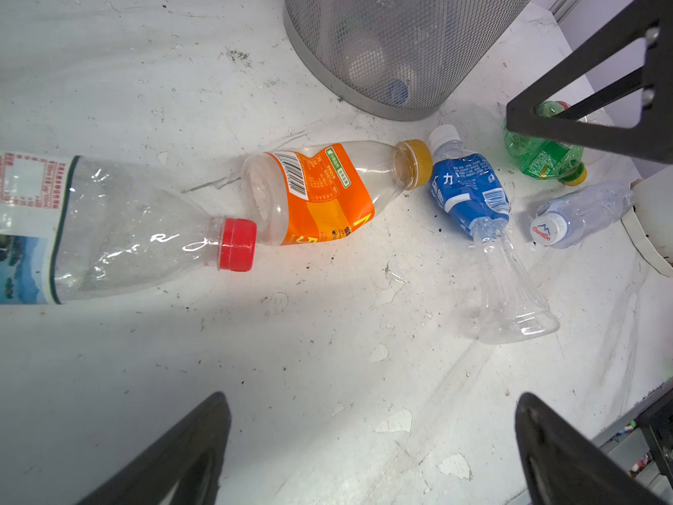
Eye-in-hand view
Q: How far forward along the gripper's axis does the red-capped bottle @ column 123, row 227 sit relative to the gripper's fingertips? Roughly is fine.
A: About 0.08 m.
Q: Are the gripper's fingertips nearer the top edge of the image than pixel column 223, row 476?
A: Yes.
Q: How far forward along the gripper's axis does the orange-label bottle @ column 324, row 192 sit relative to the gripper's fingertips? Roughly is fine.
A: About 0.16 m.
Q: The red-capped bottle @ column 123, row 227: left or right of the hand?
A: That's left.
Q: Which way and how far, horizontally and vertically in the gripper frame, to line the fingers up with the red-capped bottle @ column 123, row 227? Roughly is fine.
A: It's 0.13 m left and 0.03 m up.
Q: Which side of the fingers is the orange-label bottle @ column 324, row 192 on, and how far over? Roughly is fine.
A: That's 0.04 m left.
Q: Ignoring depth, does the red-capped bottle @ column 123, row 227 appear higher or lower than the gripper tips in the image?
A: The red-capped bottle @ column 123, row 227 is higher in the image.
